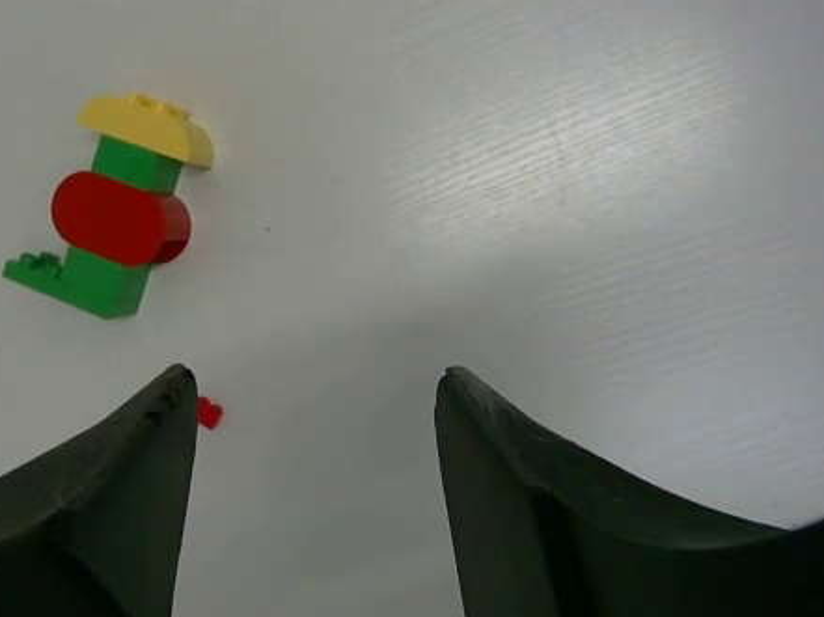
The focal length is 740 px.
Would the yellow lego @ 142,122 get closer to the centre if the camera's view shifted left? yes
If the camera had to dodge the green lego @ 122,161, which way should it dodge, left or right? right
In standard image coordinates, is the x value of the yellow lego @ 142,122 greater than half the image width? no
